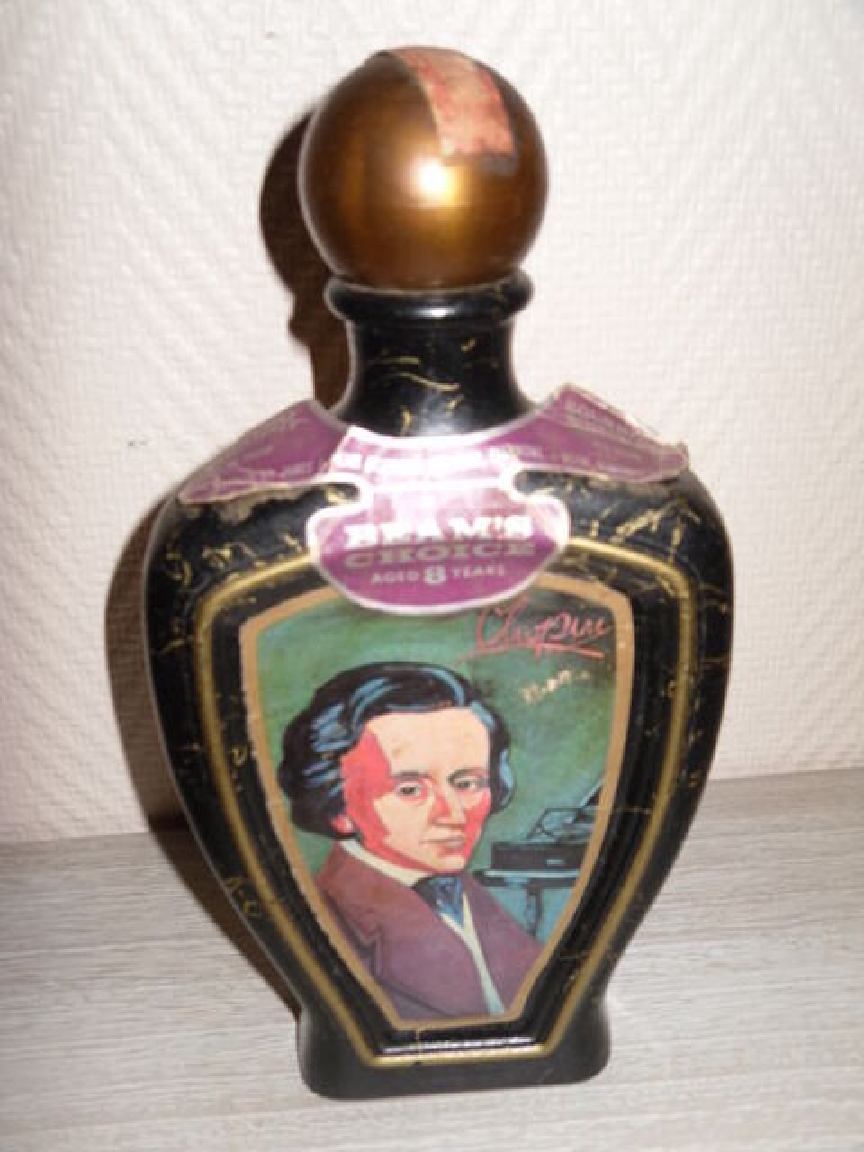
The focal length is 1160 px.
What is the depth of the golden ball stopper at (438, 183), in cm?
24.6
